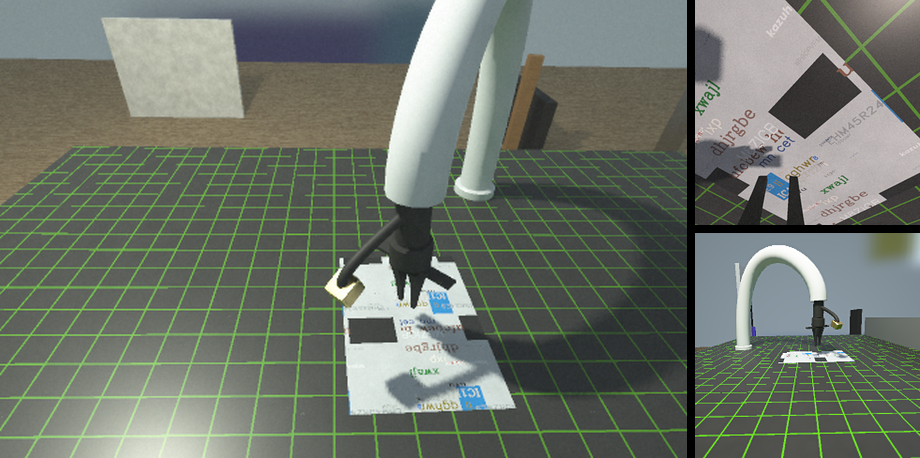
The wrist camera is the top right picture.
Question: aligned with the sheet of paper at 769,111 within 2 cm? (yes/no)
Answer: no

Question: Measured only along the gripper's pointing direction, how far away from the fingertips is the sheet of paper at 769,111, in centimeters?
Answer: 4.6 cm

